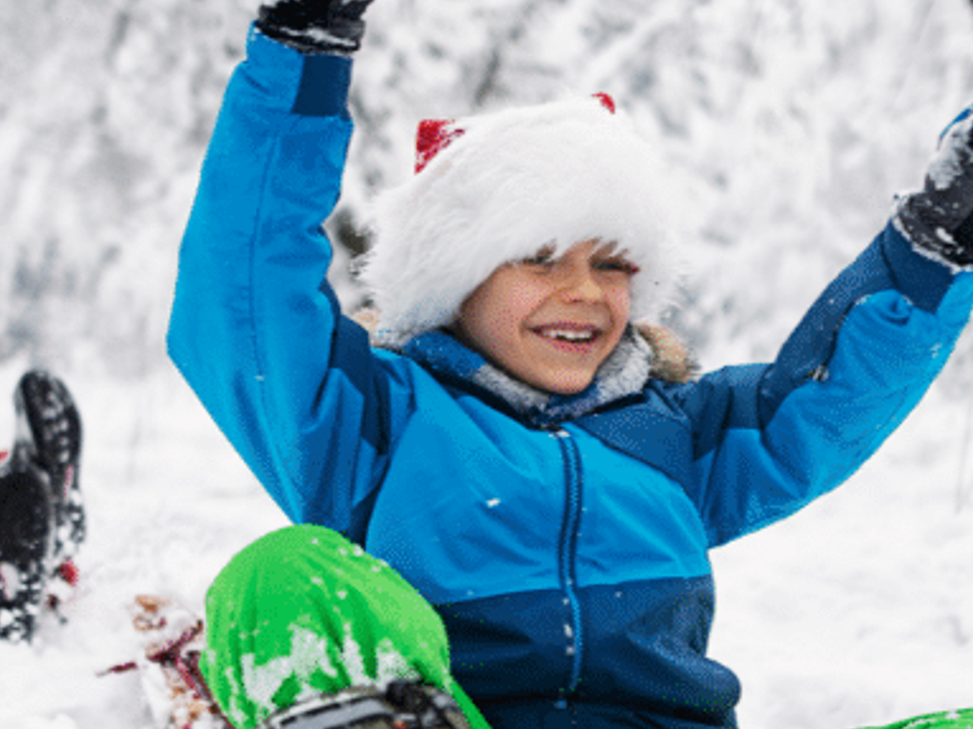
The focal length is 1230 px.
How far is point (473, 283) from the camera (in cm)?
123.6
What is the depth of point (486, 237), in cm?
122.3
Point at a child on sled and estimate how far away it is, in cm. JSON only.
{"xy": [504, 473], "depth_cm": 111.4}
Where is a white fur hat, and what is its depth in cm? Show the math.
Location: (516, 209)
Edge pixels: (367, 255), (659, 168)
Apparent size = √((659 − 367)² + (255 − 168)²) = 305 px
Real size ≈ 31.1 cm
Distance from the camera = focal length × real size / apparent size = 1230 × 31.1 / 305 = 125.4 cm
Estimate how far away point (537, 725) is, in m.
1.09
